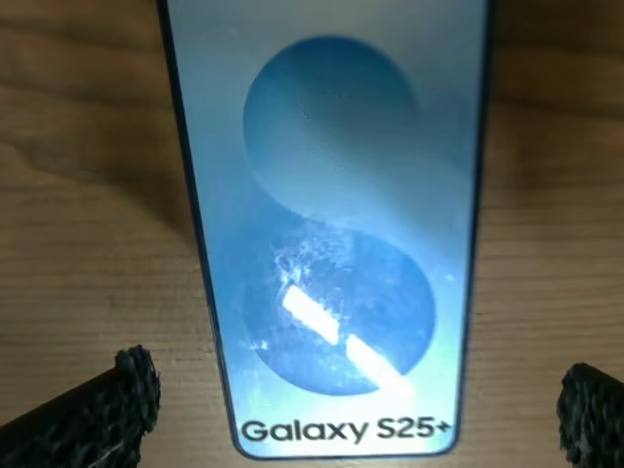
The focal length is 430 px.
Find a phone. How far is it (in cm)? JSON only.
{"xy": [348, 411], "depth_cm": 13.6}
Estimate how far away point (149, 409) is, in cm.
10.3
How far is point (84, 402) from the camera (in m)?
0.076
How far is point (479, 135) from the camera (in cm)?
10.6
